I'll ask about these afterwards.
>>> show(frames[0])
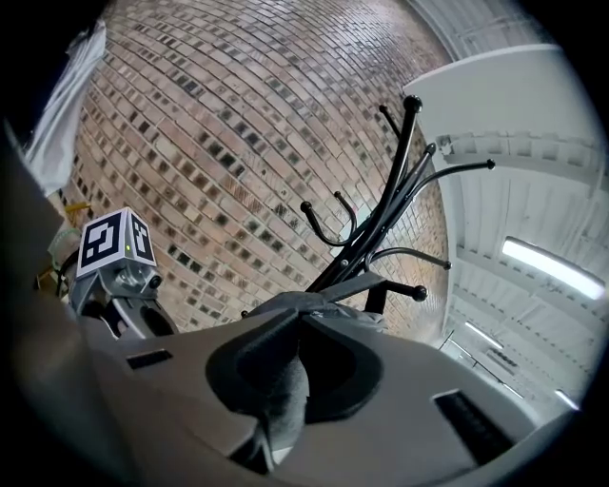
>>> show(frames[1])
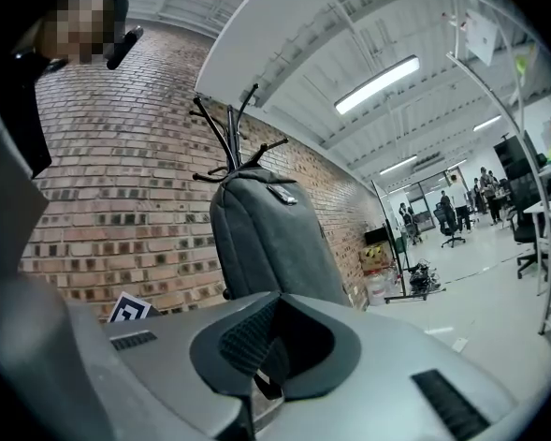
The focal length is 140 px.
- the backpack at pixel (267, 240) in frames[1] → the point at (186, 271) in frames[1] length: 55.8 cm
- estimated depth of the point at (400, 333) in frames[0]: 141.4 cm
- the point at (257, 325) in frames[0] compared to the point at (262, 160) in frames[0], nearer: the point at (257, 325) in frames[0]
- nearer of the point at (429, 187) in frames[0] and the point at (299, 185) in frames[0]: the point at (299, 185) in frames[0]
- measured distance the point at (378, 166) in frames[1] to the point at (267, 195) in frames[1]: 396.1 cm
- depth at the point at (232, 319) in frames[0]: 64.5 cm
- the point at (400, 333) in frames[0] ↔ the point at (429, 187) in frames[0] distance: 168.7 cm
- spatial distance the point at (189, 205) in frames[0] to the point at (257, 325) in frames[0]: 57.3 cm
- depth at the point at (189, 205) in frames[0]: 44.6 cm
